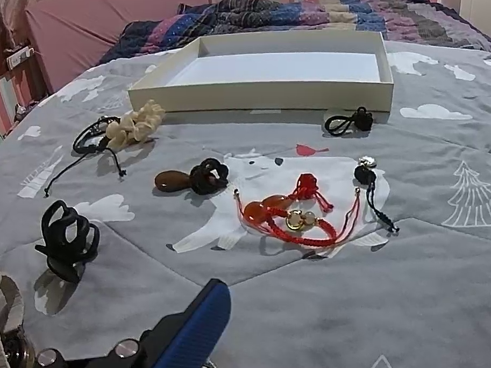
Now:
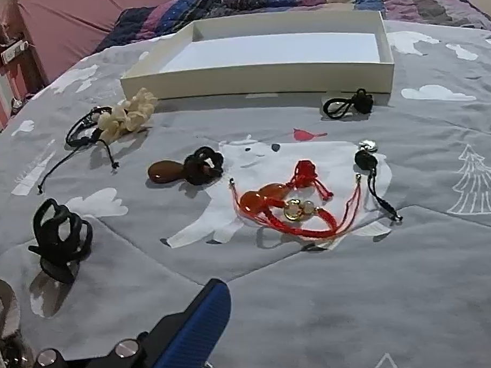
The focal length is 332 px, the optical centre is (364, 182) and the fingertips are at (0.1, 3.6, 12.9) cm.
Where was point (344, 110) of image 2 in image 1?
[345, 127]
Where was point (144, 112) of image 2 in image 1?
[152, 122]
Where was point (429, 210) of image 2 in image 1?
[425, 222]
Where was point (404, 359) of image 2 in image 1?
[400, 360]
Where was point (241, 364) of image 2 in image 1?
[242, 361]
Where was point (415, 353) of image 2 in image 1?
[412, 354]
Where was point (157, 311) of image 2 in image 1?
[160, 311]
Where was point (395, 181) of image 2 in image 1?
[393, 195]
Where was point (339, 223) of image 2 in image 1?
[338, 233]
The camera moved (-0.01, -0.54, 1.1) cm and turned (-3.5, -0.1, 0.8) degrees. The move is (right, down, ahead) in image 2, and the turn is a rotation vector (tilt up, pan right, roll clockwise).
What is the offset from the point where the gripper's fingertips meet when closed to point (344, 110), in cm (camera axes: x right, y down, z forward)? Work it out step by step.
Match in image 1: (345, 127)
Lens distortion: small
With the camera's turn undone = (345, 127) rotated by (3.5, 0.1, -0.8) degrees = (344, 106)
Parallax in y = 106 − 110 = -4 px, too small to triangulate
Estimated depth ≈ 31.2 cm
Right of the camera ≈ -2.0 cm
Down from the camera ≈ -6.9 cm
From the fingertips = (right, down, depth) − fingertips = (-2.0, -6.9, 31.2) − (0.1, 3.6, 12.9) = (-2.1, -10.5, 18.3) cm
Between the fingers? no
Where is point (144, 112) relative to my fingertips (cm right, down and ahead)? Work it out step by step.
Match in image 1: (152, 122)
Lens distortion: too large to triangulate
Estimated depth ≈ 26.1 cm
Right of the camera ≈ -21.0 cm
Down from the camera ≈ -6.7 cm
From the fingertips = (right, down, depth) − fingertips = (-21.0, -6.7, 26.1) − (0.1, 3.6, 12.9) = (-21.1, -10.3, 13.2) cm
Between the fingers? no
